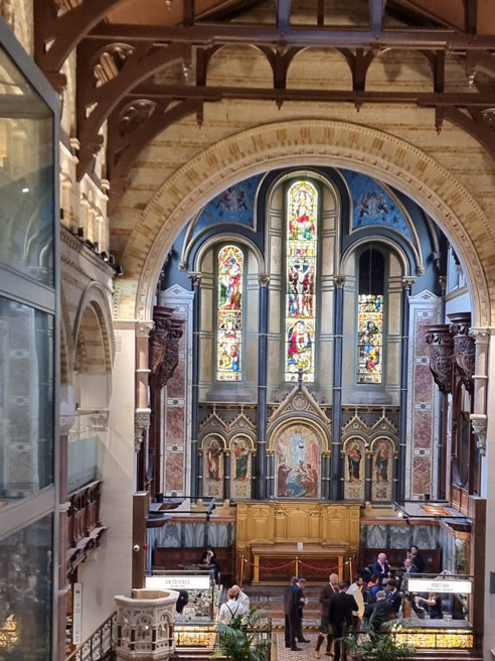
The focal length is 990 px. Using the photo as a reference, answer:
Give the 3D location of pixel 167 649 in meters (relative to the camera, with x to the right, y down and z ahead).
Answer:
(-1.29, 5.09, 15.64)

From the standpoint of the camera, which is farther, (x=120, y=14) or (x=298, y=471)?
(x=298, y=471)

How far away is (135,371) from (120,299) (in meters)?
1.24

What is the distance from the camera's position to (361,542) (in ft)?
75.9

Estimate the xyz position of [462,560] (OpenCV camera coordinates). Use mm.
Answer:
(4408, 4718, 19838)

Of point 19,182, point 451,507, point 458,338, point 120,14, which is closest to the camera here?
point 19,182

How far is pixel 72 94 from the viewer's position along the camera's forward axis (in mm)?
14258

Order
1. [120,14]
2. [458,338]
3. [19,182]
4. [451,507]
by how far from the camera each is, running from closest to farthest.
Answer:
[19,182] → [120,14] → [458,338] → [451,507]

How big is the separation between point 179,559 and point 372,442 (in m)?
6.40

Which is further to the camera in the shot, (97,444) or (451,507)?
(451,507)

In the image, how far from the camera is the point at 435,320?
26.2m

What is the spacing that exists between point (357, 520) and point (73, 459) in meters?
10.4

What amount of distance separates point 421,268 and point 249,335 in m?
4.95

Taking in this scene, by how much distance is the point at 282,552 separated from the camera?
22.8m

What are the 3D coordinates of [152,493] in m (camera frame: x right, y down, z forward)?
(-2.35, 4.04, 24.70)

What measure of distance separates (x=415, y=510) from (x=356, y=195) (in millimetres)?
8547

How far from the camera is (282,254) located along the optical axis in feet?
89.5

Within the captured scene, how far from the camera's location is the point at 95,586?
17186mm

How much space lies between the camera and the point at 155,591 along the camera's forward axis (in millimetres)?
16542

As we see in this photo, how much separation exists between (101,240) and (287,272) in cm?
1128

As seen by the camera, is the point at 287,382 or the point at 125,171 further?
the point at 287,382

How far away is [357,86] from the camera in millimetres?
15354

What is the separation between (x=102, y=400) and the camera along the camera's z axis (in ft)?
55.7
